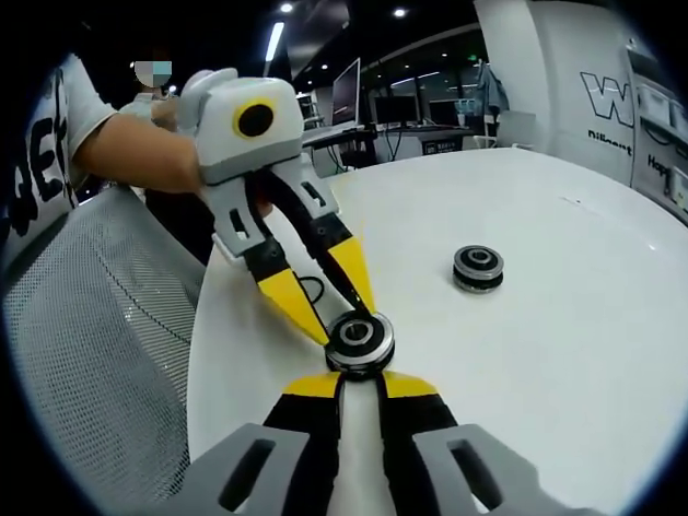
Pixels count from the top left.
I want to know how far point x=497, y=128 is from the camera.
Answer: Looks like 174.6 cm.
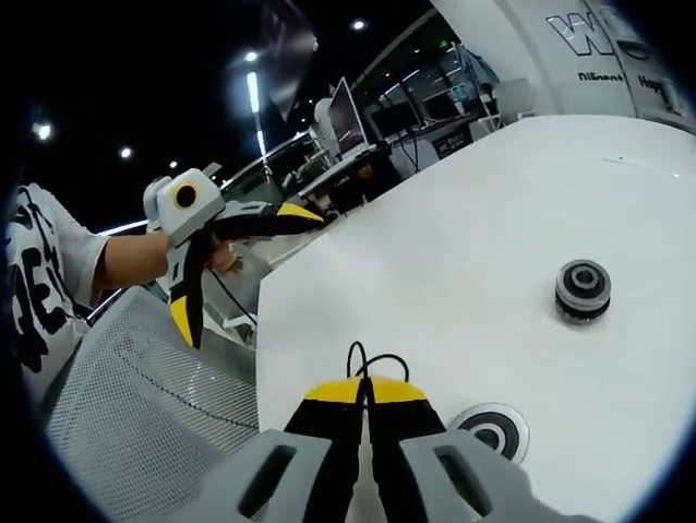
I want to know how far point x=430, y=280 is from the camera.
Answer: Looks like 20.1 cm.
